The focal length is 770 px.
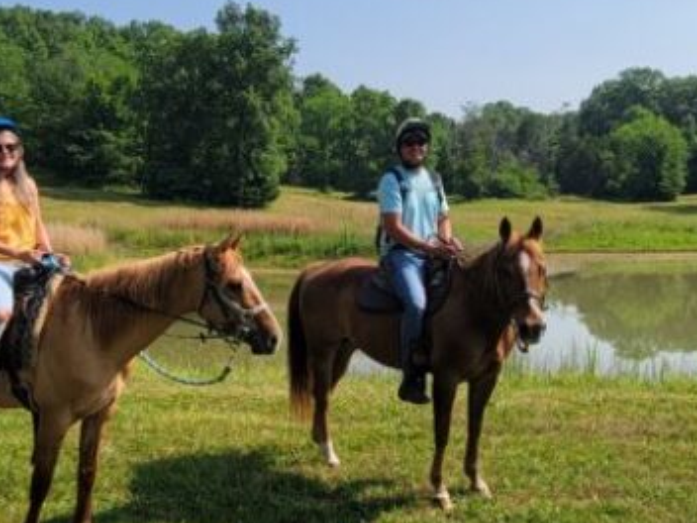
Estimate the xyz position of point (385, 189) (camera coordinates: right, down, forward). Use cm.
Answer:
(31, -62, 651)

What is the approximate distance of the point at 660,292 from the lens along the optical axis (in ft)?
84.7

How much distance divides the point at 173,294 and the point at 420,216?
259 cm

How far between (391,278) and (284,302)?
15.8m

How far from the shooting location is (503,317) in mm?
6059

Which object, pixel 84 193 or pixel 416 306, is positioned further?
pixel 84 193

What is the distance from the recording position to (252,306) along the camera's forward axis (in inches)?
186

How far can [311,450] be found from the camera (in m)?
7.44

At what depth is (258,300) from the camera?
4754 millimetres

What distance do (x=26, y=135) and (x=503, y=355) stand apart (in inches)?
2362

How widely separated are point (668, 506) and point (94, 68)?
80.0 m

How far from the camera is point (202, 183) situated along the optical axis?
51.0 meters

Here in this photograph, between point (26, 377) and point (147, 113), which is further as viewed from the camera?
point (147, 113)

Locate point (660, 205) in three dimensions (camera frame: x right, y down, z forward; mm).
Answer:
(27165, -4935, 65832)

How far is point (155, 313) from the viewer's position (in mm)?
4915

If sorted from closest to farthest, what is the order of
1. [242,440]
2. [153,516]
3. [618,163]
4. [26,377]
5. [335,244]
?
[26,377], [153,516], [242,440], [335,244], [618,163]

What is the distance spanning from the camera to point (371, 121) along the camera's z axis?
77105mm

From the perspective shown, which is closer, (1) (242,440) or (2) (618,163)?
(1) (242,440)

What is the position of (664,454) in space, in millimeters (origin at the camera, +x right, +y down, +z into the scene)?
(2928, 1783, 7118)

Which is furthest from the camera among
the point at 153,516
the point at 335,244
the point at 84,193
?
the point at 84,193

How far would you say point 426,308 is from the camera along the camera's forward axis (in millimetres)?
6444

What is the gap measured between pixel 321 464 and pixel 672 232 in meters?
40.5

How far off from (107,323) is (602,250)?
35.1 m
